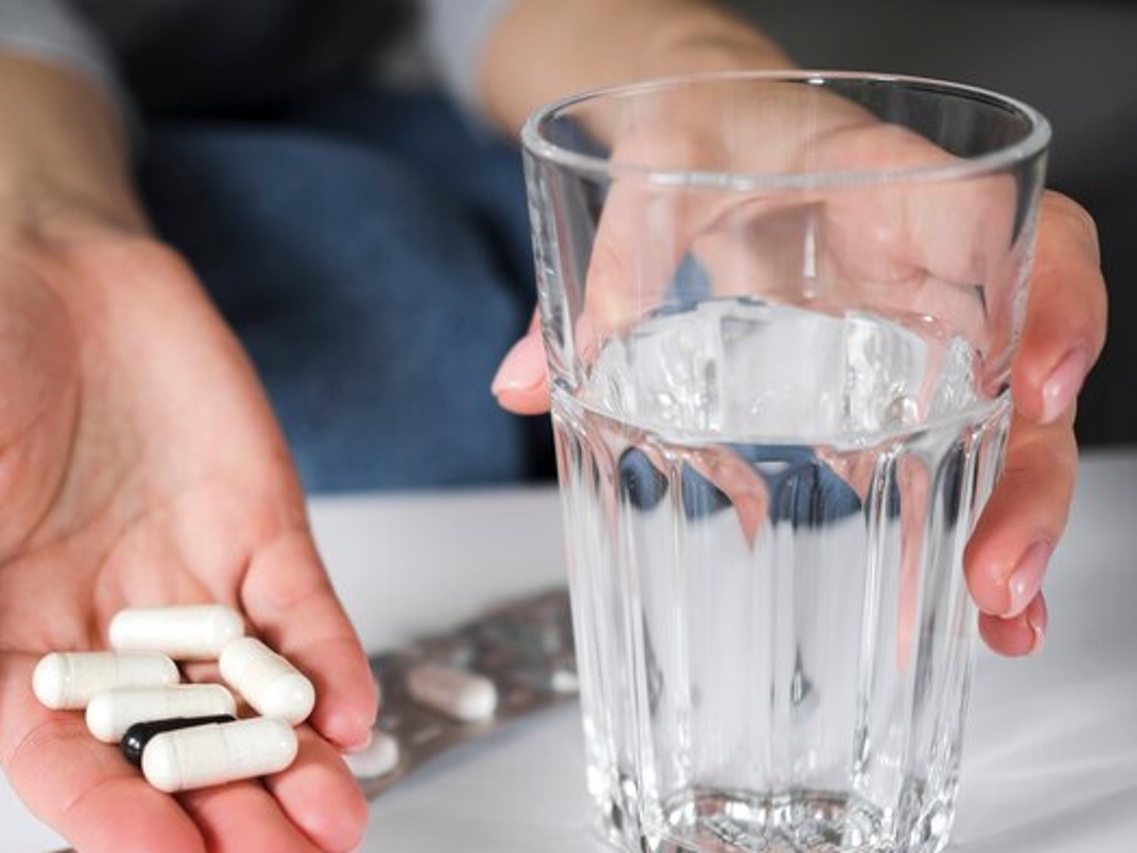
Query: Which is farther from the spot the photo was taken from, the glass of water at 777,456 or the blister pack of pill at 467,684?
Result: the blister pack of pill
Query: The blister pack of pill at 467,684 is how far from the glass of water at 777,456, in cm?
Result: 9.3 cm
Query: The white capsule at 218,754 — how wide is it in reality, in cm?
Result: 0.8 cm
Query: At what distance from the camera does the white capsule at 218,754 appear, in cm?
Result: 36.6 cm
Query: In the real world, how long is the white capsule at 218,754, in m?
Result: 0.022 m
